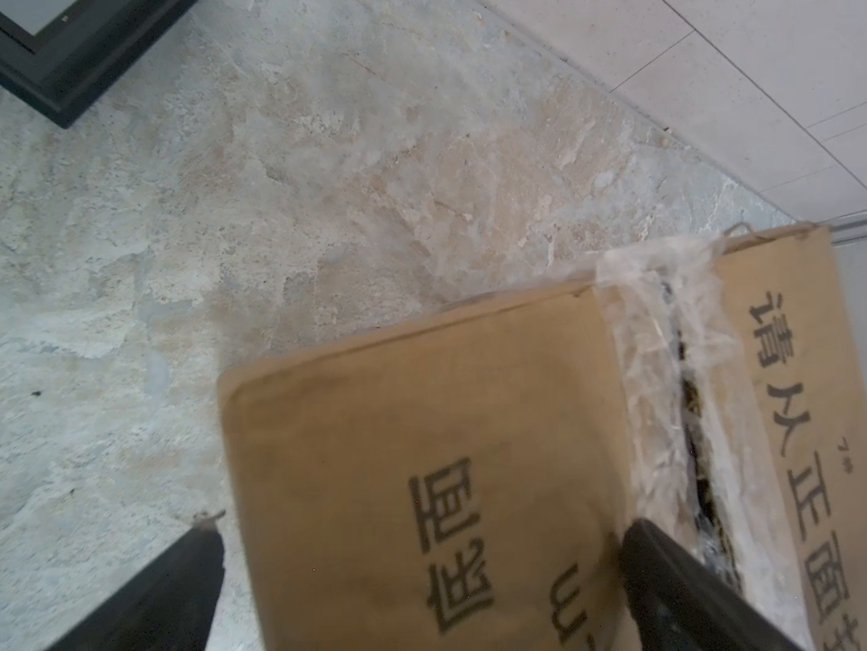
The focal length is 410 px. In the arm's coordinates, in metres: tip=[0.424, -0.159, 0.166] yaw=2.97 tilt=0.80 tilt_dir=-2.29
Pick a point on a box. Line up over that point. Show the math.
Box: at (450, 456)
Going straight down, the gripper lands at: (417, 543)
Gap right in the picture ≈ -0.008 m (measured in the arm's xy plane; from this camera angle, the point appears right of the landing spot)
Gap up in the picture ≈ 0.021 m
Picture right, in the arm's axes = (cos(yaw), sin(yaw)) = (cos(2.97), sin(2.97)) = (-0.985, 0.171)
Picture up, in the arm's axes = (-sin(yaw), cos(yaw)) = (-0.171, -0.985)
Move = gap right * picture right + gap up * picture up = -0.008 * (-0.985, 0.171) + 0.021 * (-0.171, -0.985) = (0.004, -0.022) m
Goal = tip + move = (0.424, -0.159) + (0.004, -0.022) = (0.428, -0.181) m
Distance to move = sqrt(0.004^2 + (-0.022)^2) = 0.022 m
Lined up to begin with (within 0.02 m)? 0.022 >= 0.02, so no
